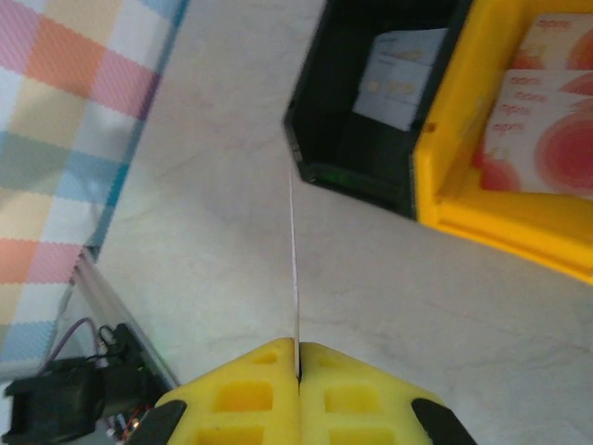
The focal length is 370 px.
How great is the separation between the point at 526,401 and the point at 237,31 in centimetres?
50.5

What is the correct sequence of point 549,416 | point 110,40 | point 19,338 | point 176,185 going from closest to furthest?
point 549,416
point 176,185
point 110,40
point 19,338

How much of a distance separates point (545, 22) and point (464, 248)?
16.9 cm

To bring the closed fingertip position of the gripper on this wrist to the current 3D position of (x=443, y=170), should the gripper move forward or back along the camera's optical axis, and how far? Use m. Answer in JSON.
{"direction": "forward", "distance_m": 0.149}

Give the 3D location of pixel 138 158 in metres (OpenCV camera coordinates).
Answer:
(-0.257, -0.108, 0.607)

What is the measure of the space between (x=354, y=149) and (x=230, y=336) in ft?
0.81

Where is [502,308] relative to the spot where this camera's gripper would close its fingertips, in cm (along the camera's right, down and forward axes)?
(14.7, 2.5, 16.2)

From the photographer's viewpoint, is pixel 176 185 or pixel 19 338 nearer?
pixel 176 185

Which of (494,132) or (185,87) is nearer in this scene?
(494,132)

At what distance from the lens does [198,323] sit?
454 millimetres

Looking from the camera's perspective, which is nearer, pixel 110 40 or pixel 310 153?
pixel 310 153

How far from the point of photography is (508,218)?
0.22m

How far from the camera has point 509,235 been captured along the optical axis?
22.5 cm

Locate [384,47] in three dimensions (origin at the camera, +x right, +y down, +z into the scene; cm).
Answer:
(8.4, -16.0, 32.9)

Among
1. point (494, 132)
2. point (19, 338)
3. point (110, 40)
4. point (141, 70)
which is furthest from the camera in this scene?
point (19, 338)

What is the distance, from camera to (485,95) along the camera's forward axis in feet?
0.82

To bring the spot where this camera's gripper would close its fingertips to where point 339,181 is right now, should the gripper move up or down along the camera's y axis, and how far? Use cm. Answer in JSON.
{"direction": "up", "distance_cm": 7.1}

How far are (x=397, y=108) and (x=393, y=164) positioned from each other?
5.0cm

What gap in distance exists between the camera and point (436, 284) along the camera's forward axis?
285mm

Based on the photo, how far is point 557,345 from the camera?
0.23 metres

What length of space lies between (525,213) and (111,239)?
60.8 centimetres

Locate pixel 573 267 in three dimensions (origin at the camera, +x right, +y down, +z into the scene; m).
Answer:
(0.161, 0.025, 0.206)

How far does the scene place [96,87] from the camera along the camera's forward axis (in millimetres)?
587

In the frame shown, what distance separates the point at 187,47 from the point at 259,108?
219 mm

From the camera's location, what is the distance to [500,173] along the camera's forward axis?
10.28 inches

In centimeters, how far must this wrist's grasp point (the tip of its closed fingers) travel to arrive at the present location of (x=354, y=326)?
24.3

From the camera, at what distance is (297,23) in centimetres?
41.9
